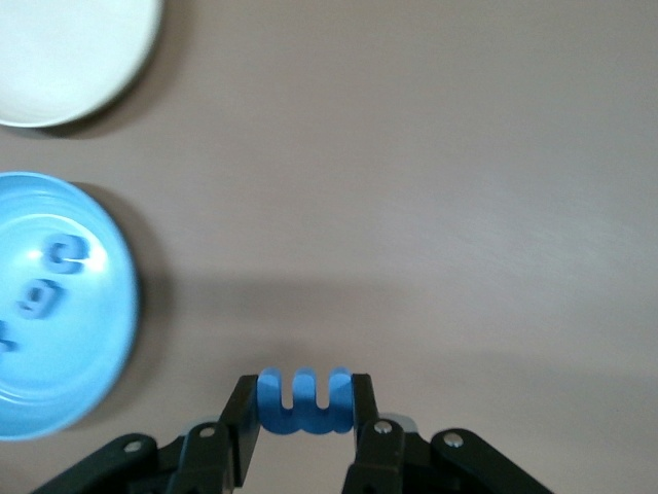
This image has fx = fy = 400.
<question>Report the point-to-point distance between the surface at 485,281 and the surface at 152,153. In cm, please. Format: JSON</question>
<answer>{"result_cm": 26.7}</answer>
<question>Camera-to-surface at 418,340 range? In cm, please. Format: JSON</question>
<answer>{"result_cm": 28.0}</answer>
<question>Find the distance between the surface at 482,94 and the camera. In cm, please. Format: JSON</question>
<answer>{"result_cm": 28.2}</answer>
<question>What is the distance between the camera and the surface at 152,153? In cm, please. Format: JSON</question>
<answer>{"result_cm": 30.9}</answer>
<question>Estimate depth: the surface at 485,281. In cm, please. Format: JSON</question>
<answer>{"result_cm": 27.6}</answer>
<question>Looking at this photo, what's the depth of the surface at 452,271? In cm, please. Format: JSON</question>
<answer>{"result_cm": 27.9}</answer>
